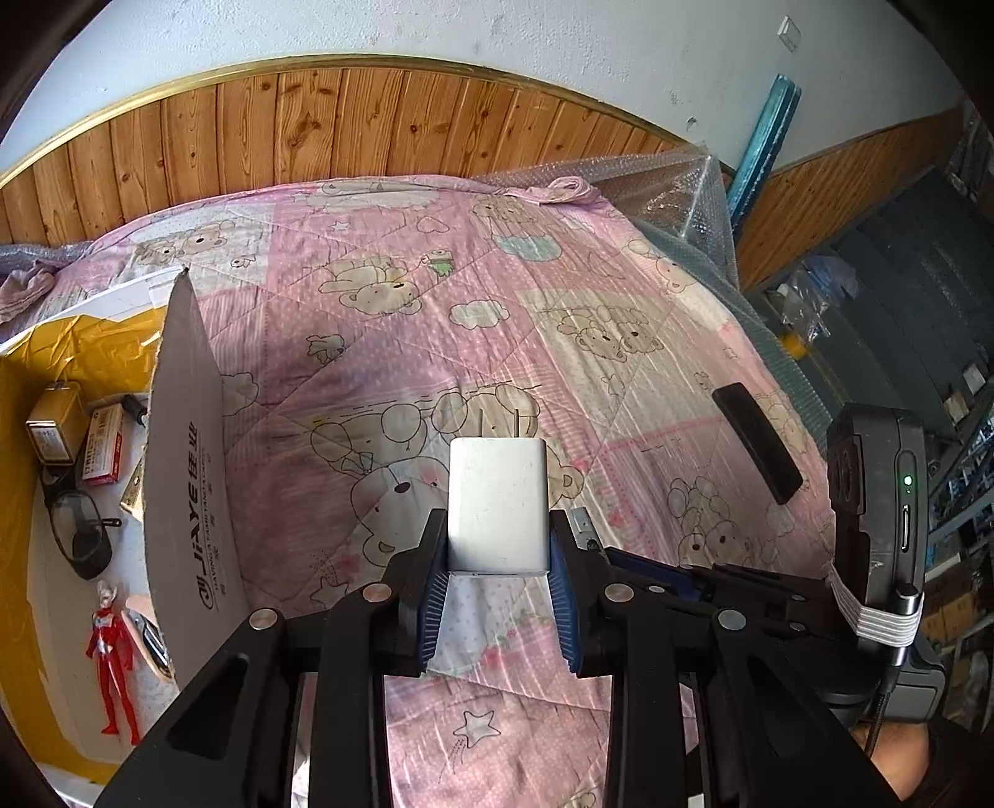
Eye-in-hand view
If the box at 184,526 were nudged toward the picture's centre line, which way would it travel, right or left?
right

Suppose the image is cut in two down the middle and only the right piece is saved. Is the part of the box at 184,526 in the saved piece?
no

